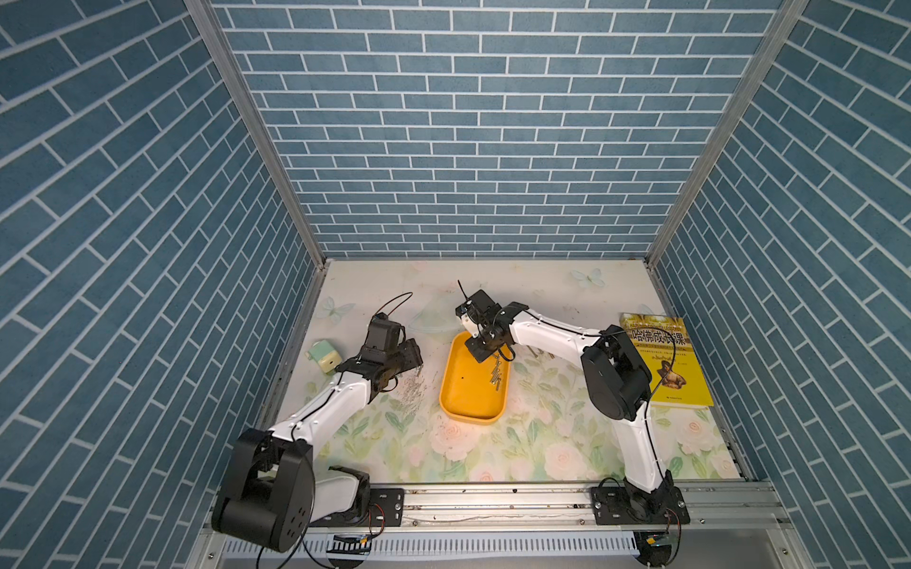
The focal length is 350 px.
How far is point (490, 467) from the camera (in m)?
0.811
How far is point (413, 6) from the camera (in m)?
0.714
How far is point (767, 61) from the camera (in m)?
0.777
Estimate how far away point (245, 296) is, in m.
0.863
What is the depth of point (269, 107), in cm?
87.0
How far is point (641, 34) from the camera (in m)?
0.759
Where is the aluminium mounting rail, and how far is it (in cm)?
(712, 505), 77.0 cm
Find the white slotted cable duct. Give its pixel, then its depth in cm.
(613, 542), 71.6 cm
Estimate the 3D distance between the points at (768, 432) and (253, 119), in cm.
142.2
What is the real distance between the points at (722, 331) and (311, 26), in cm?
122.8
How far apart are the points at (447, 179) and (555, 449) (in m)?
0.782
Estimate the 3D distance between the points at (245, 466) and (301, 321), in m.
0.762
